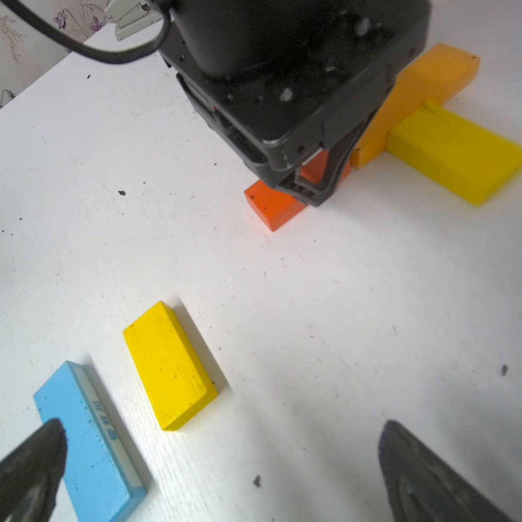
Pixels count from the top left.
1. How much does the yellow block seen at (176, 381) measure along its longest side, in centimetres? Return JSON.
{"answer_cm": 6.0}
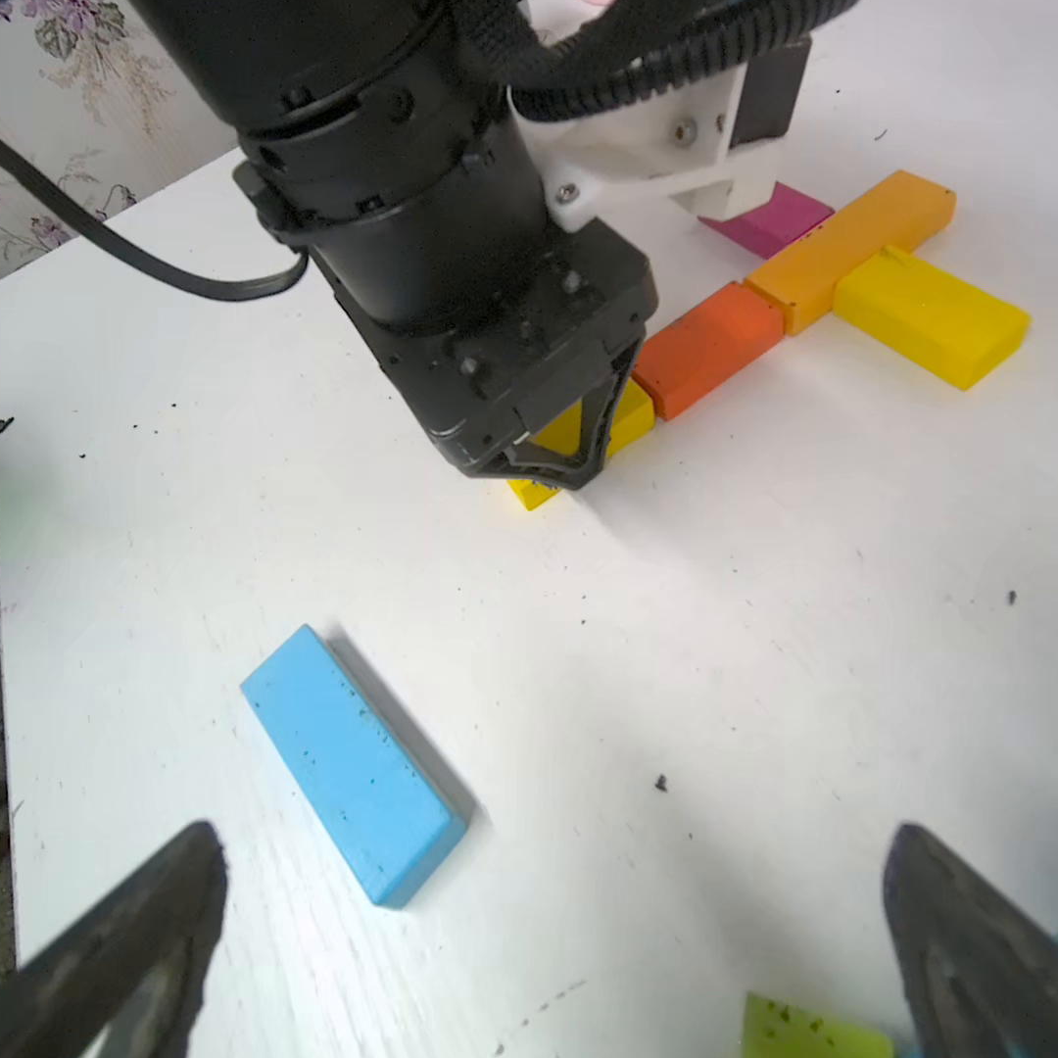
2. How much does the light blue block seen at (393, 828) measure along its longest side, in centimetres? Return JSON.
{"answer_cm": 8.5}
